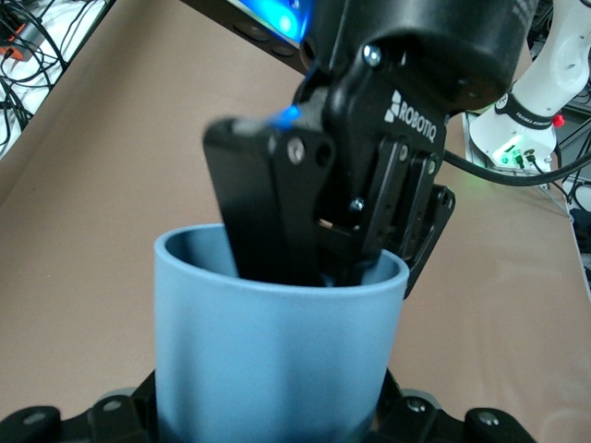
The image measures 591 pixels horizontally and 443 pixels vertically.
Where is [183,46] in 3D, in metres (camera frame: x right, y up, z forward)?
(-0.275, 0.429, 0.851)

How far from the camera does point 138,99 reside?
0.751 meters

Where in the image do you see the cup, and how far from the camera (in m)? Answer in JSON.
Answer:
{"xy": [277, 360], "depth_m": 0.083}

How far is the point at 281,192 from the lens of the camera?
0.307 feet

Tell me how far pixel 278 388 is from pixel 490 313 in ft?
2.409

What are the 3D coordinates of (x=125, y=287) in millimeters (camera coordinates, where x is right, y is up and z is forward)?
(-281, -101, 577)

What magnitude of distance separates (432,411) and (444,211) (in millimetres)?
96

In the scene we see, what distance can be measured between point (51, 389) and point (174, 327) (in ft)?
1.819

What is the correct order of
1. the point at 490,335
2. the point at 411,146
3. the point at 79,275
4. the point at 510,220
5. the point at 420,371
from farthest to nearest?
the point at 510,220 → the point at 490,335 → the point at 420,371 → the point at 79,275 → the point at 411,146

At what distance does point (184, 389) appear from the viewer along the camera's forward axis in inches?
3.56

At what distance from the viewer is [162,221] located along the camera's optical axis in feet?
2.101

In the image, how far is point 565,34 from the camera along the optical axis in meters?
0.684

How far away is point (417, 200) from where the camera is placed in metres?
0.142

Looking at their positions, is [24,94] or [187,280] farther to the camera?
[24,94]

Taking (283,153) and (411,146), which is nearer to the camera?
(283,153)

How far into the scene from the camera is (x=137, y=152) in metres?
0.693

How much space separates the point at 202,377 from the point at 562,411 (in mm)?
796

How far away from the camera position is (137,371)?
1.731 feet
